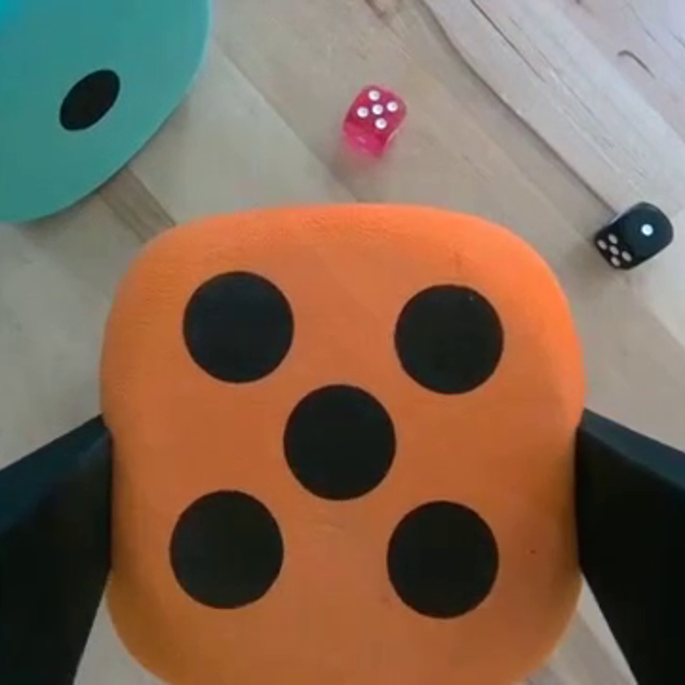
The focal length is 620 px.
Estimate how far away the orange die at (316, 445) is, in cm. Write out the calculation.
True size ≈ 7.0 cm
Edges: (115, 445), (571, 445)
Size in pixels = 571 - 115 = 456 px
Distance from the camera = focal length × true size / size in pixels = 620 × 7.0 / 456 = 9.5 cm
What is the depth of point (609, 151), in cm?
18.2
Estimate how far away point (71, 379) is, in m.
0.175
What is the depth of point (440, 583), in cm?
9.2
